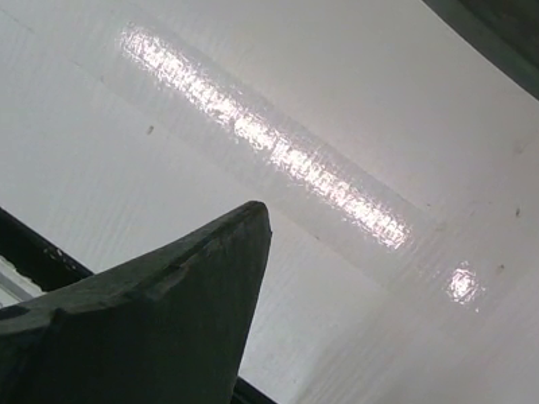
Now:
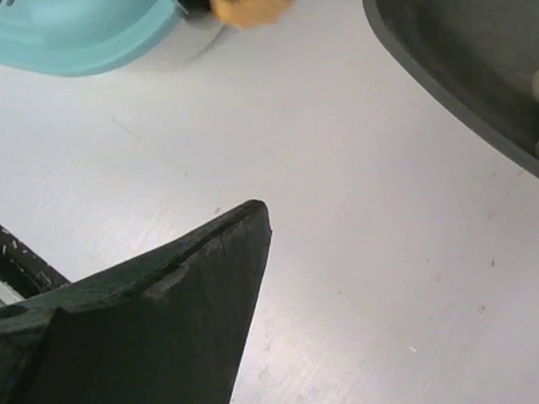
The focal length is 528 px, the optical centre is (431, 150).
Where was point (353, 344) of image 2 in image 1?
[338, 295]
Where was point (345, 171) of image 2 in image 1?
[310, 79]
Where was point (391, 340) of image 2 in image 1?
[384, 294]
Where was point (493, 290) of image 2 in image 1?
[517, 246]
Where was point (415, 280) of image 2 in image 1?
[412, 228]
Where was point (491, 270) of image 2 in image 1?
[515, 221]
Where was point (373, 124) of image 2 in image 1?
[345, 8]
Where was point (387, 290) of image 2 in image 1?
[376, 237]
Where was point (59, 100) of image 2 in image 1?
out of view
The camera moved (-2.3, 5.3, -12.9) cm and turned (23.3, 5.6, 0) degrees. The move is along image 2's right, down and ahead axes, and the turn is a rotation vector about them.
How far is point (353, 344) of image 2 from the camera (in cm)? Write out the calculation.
Same point in image 1: (338, 295)
Lens distortion: small
With the camera's turn undone = (338, 295) rotated by (-23.3, -5.6, 0) degrees = (254, 581)
Disparity in y = 581 − 344 = 237 px
Pixels from centre = 581 − 150 = 431 px
Depth = (focal length × move down − pixels from centre × move ahead) / disparity = (528 × 5.3 − 431 × (-12.9)) / 237 = (2798.4 − (-5559.9)) / 237 = 8358.3 / 237 = 35.3 cm
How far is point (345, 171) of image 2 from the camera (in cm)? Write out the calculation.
Same point in image 1: (310, 79)
Lens distortion: small
With the camera's turn undone = (310, 79) rotated by (-23.3, -5.6, 0) degrees = (249, 299)
Disparity in y = 299 − 171 = 128 px
Pixels from centre = 299 − 150 = 149 px
Depth = (focal length × move down − pixels from centre × move ahead) / disparity = (528 × 5.3 − 149 × (-12.9)) / 128 = (2798.4 − (-1922.1)) / 128 = 4720.5 / 128 = 36.9 cm
